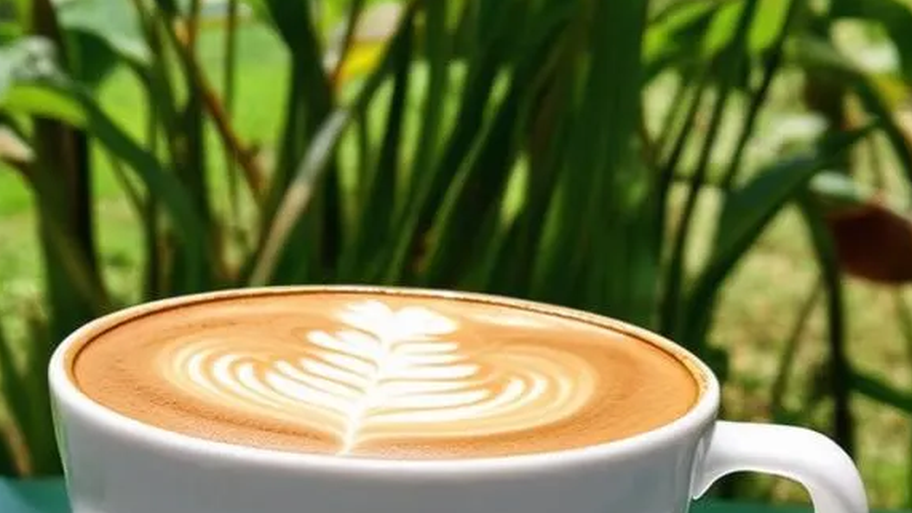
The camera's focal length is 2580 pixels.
Q1. camera to the cup rim distance pls
Roughly is fine. Reply in plain English.
A1. The cup rim lies at roughly 36 cm from the camera.

Q2. What is the length of the cup rim at its widest or tallest, whichever is longer? Roughly is fine. Reply in plain English.
A2. In real life, the cup rim is about 9 cm long.

